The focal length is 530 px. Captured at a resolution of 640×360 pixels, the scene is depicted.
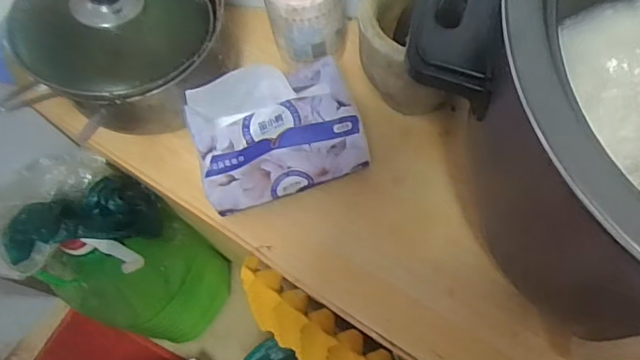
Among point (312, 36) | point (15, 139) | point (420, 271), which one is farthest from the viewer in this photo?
point (15, 139)

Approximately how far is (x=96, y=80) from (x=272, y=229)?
209 millimetres

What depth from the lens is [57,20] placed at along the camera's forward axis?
477 mm

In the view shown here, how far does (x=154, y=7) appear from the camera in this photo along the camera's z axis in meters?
0.501

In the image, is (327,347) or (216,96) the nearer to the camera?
(216,96)

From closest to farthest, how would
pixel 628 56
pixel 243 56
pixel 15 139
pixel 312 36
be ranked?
pixel 628 56, pixel 312 36, pixel 243 56, pixel 15 139

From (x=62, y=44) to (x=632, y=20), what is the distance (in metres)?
0.470

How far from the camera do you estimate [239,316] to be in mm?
1277

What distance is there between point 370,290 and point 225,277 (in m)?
0.812

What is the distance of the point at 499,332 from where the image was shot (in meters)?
0.431

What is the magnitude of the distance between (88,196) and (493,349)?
64.4 cm

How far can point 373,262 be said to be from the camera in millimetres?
456

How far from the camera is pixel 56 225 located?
770 millimetres

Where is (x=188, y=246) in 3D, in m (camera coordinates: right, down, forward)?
(-0.254, 0.131, 1.048)

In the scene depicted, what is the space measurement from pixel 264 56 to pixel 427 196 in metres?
0.233

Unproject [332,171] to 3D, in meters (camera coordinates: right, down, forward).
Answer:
(0.012, -0.007, 0.476)

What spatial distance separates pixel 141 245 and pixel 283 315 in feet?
0.990

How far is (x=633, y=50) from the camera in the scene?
1.278 feet

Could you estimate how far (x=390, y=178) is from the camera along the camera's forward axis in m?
0.493

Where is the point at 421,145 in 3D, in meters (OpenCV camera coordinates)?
(0.098, -0.033, 0.504)

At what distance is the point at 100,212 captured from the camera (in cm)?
81.8

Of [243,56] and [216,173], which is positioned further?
[243,56]

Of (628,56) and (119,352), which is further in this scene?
(119,352)
